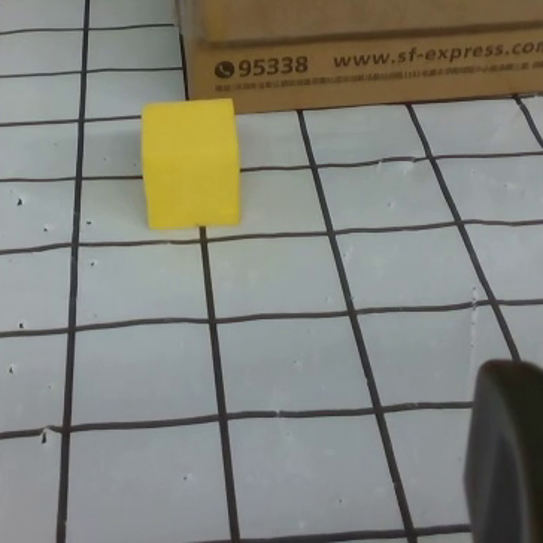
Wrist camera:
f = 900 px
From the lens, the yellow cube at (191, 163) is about 33.0 cm away.
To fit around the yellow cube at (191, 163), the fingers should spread 3.6 cm.
